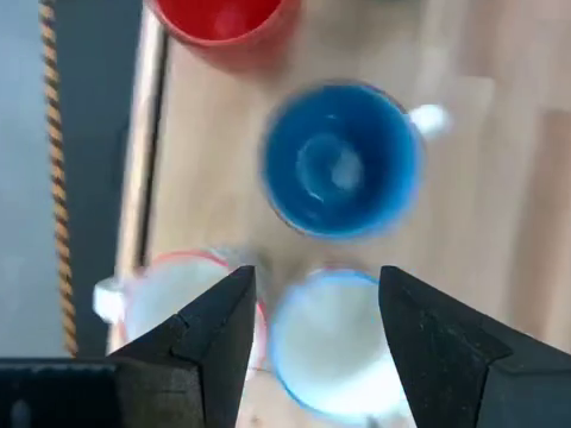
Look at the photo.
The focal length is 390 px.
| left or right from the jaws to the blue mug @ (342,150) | right |
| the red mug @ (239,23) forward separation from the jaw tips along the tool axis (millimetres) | 241 |
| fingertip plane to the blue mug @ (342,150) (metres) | 0.207 |
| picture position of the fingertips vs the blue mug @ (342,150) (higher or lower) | lower |
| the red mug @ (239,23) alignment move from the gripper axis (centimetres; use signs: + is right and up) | (-5.0, 9.6) |
